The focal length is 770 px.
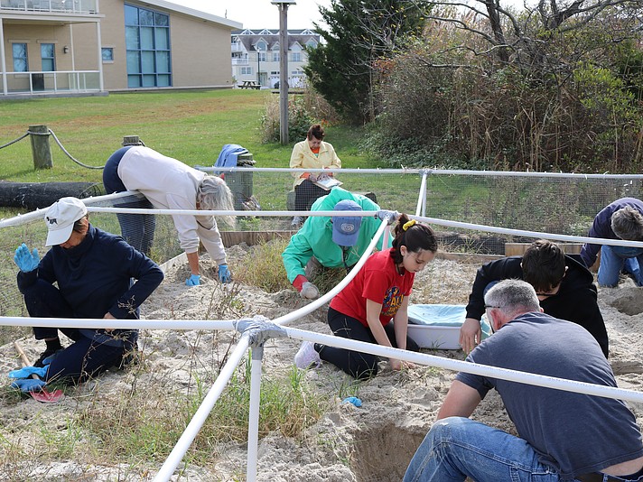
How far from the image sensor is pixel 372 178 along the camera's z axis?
941 centimetres

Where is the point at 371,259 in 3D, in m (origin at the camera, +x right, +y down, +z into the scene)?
(0.30, 0.11, 4.56)

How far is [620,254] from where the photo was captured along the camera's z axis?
6274mm

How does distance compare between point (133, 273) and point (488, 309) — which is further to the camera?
point (133, 273)

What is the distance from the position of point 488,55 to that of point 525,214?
474 cm

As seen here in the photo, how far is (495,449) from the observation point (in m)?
2.99

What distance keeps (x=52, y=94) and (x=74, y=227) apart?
2748 cm

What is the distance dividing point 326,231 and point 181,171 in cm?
139

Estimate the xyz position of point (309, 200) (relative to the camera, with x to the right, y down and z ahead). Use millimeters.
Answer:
(-132, -435, 8359)

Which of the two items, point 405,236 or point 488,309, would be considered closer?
point 488,309

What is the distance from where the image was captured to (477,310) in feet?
14.2

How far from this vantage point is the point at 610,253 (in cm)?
638

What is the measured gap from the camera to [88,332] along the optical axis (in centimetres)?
444

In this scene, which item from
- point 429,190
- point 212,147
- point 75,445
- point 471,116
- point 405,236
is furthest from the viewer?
point 212,147

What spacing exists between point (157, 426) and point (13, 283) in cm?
238

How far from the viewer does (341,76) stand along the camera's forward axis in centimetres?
1706

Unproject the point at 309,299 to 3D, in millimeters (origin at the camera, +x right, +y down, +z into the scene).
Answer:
(-92, 440, 5836)

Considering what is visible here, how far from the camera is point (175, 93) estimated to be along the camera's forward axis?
1351 inches

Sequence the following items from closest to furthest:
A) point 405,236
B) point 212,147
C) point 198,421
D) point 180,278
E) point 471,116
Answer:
point 198,421, point 405,236, point 180,278, point 471,116, point 212,147

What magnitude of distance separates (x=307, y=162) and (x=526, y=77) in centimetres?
388

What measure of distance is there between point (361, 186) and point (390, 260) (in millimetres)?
4828

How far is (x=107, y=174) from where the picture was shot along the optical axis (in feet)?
21.7

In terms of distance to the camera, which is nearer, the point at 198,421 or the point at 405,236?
the point at 198,421
